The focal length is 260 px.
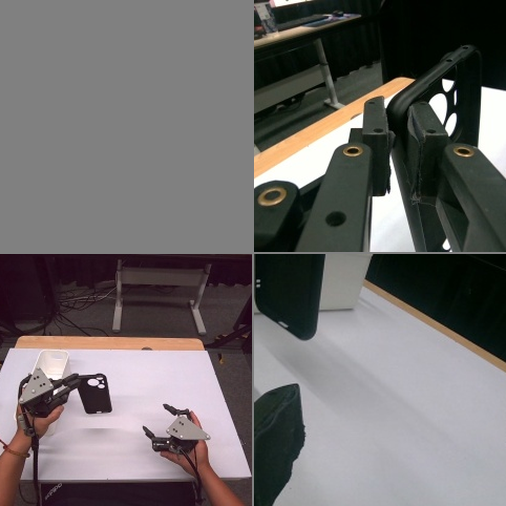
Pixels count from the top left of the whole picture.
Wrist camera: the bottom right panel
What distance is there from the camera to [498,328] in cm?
186.7

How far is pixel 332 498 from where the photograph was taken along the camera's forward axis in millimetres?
176

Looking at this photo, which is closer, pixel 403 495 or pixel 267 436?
pixel 267 436

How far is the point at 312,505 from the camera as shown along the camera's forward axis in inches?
6.63

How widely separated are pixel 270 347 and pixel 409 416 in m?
0.170

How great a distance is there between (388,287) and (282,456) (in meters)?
1.679

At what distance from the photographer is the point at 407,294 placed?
164.0 centimetres

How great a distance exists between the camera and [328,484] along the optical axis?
0.183m

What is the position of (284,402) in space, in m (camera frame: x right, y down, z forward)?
(-0.030, 0.007, 0.084)

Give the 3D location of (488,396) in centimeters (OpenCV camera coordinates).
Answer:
(14.4, 2.2, 34.7)

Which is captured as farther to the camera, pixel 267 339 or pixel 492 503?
pixel 267 339

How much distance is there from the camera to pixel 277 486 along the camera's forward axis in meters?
0.077

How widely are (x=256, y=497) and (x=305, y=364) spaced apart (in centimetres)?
22.9

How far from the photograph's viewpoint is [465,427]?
0.279m

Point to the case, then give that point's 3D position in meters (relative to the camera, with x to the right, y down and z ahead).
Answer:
(290, 277), at (-0.064, -0.073, 0.189)

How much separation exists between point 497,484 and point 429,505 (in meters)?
0.074

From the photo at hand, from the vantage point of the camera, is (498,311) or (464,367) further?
(498,311)

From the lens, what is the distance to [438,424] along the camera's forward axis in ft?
0.889
